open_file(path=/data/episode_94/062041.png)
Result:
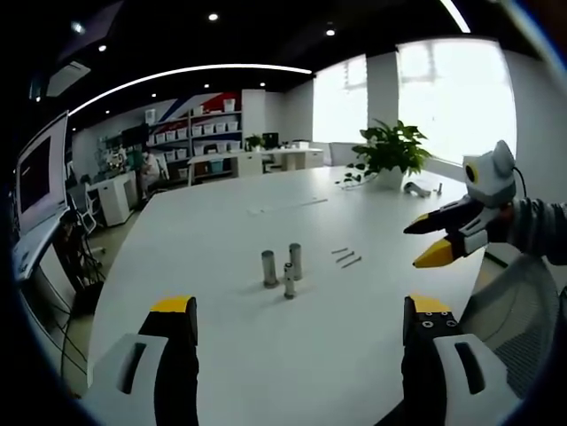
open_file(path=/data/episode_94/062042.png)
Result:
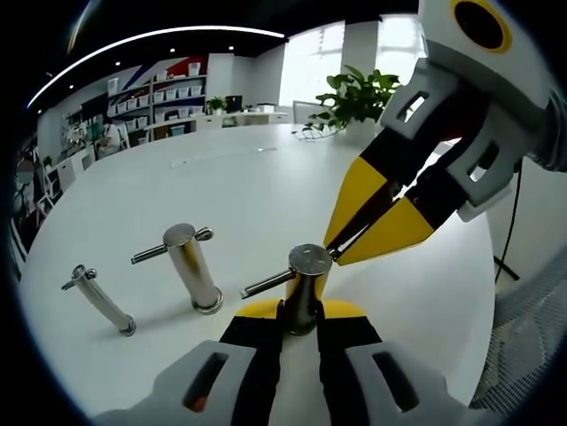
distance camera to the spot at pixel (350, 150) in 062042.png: 0.60 m
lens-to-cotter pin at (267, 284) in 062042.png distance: 0.07 m
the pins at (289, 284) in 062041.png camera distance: 0.27 m
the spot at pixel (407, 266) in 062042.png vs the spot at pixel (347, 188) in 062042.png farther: The spot at pixel (407, 266) in 062042.png
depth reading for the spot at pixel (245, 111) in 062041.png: 4.86 m
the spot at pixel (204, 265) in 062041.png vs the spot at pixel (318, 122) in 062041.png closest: The spot at pixel (204, 265) in 062041.png
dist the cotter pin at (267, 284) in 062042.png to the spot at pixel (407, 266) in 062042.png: 0.16 m
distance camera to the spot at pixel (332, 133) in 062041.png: 3.85 m
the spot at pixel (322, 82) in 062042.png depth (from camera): 2.85 m
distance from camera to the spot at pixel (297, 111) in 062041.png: 4.81 m
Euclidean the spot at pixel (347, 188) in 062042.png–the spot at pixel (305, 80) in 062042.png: 4.14 m
